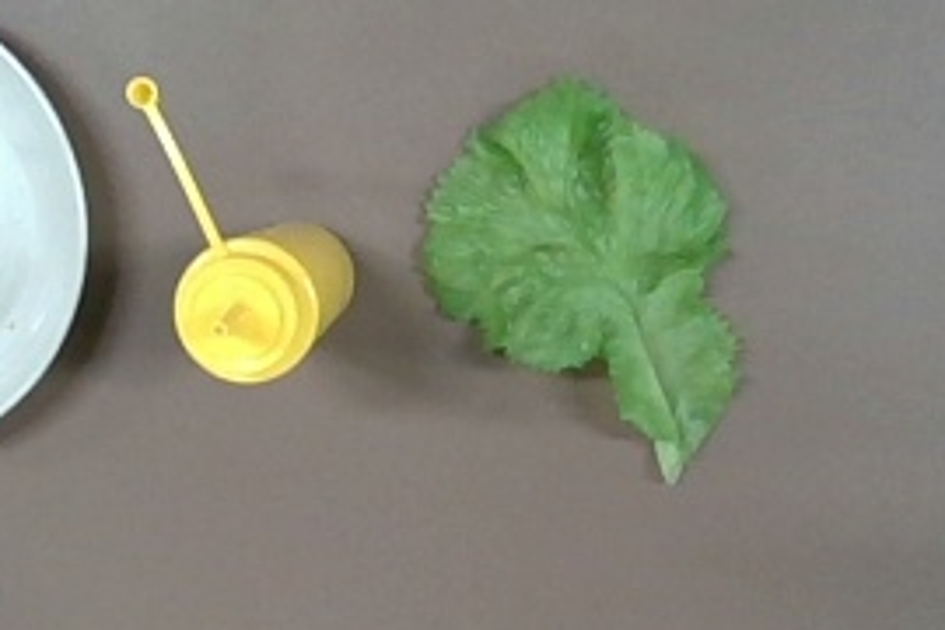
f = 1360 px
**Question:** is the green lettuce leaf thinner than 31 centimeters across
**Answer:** yep

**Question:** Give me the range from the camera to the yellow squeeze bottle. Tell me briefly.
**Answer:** 43.2 centimeters from the camera.

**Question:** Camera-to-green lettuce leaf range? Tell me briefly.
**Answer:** Approximately 55.9 centimeters.

